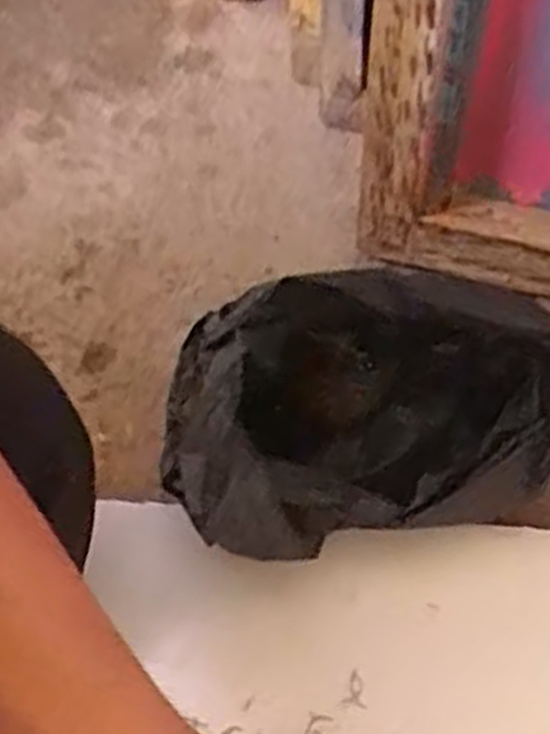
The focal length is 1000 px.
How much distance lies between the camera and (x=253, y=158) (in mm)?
658

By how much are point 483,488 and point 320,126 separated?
0.30m

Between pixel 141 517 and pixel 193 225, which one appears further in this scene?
pixel 193 225

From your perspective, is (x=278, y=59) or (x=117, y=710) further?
(x=278, y=59)

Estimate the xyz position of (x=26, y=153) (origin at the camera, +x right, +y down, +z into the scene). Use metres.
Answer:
(-0.160, -0.135, 0.673)

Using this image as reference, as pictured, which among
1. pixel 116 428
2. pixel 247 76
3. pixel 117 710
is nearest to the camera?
pixel 117 710

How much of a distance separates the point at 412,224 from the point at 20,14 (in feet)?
1.08

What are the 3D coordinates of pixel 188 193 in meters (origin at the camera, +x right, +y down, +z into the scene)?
(-0.054, -0.107, 0.653)

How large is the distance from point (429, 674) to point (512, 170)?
0.30 meters

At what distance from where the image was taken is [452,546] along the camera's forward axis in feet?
1.63

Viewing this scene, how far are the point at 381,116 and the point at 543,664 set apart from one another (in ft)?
0.97

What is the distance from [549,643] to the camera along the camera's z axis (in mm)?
474

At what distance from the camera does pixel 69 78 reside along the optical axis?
0.70m

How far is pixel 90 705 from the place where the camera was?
304 millimetres

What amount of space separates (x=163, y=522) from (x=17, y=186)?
269 millimetres

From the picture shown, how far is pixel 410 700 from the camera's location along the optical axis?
0.46 m

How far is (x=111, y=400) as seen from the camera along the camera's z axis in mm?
576

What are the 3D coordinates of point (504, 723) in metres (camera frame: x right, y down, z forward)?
(0.110, 0.170, 0.456)

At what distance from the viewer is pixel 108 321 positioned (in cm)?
60.1

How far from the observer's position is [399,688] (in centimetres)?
46.0

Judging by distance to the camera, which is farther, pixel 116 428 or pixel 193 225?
pixel 193 225

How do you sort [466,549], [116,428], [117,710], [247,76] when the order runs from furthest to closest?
[247,76] → [116,428] → [466,549] → [117,710]

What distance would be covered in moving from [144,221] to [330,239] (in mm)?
119
